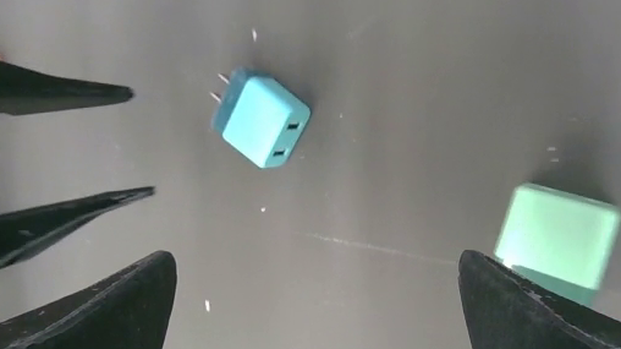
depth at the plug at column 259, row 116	26.7 centimeters
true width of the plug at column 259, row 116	5.2 centimeters
